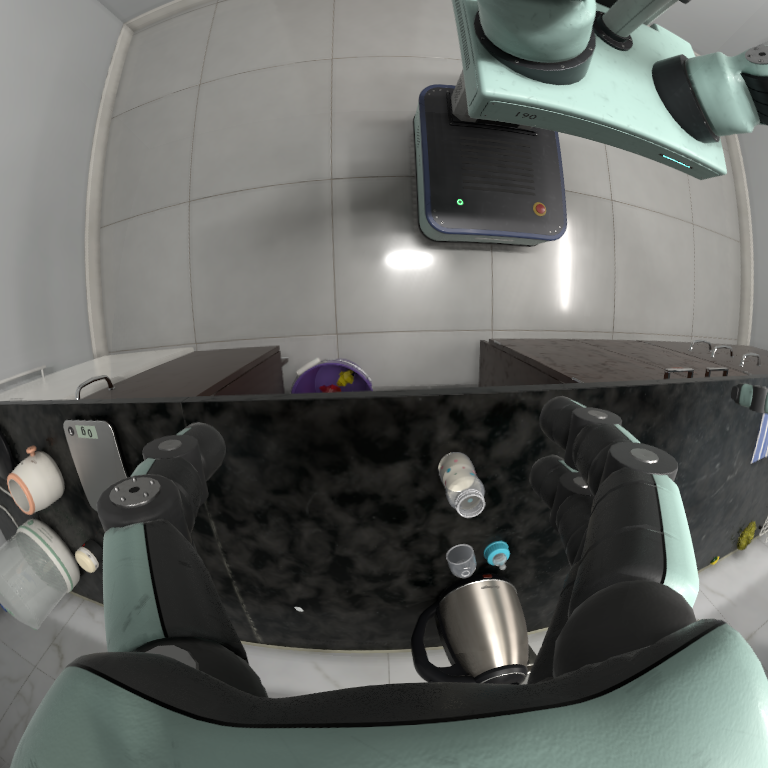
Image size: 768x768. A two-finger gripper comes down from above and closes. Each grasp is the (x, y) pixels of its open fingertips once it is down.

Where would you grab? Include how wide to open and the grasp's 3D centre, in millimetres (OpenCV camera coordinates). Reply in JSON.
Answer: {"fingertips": [[475, 557], [516, 545]], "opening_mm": 75, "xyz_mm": [197, 295, 542]}

